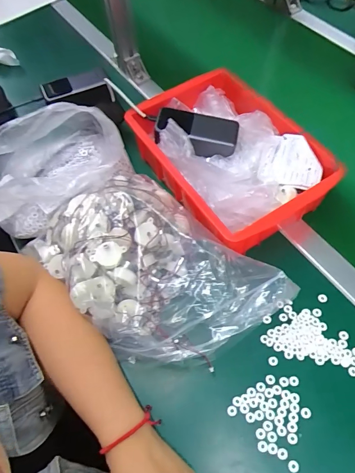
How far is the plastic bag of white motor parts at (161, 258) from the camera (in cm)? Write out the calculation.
Edge pixels: (66, 202), (210, 367)
True span ≈ 28.4 cm
Span in the image = √((210 - 66)² + (367 - 202)²) = 219 px
Focal length ≈ 340 px
Distance from the camera = focal length · true span / span in the image = 340 · 28.4 / 219 = 44.1 cm
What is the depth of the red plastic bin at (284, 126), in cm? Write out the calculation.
Edge pixels: (171, 88), (301, 218)
True span ≈ 28.5 cm
Span in the image = √((301 - 171)² + (218 - 88)²) = 184 px
Distance from the camera = focal length · true span / span in the image = 340 · 28.5 / 184 = 52.7 cm
